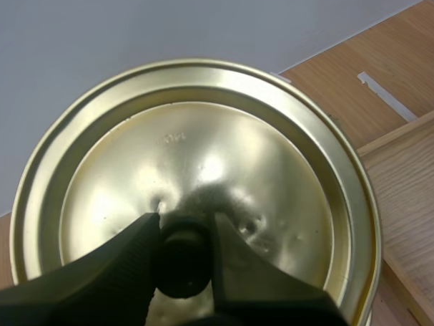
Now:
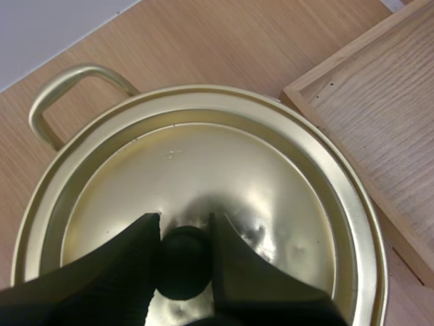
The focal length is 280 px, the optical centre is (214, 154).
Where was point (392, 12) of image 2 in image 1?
[407, 122]
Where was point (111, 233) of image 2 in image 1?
hidden
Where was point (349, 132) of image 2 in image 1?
hidden
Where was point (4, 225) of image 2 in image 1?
hidden
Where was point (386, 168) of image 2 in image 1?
[400, 239]
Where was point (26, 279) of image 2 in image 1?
hidden
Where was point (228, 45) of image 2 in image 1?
hidden
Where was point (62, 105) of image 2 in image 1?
hidden
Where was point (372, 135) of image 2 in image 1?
[389, 211]
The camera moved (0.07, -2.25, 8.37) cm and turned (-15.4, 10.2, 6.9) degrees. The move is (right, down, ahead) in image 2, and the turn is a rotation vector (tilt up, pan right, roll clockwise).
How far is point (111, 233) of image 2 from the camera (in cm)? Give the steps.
In image 1: hidden, so can't triangulate
Depth by eye ≈ 13.7 cm
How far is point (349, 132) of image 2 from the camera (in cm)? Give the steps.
In image 1: hidden, so can't triangulate
Depth by eye ≈ 20.0 cm
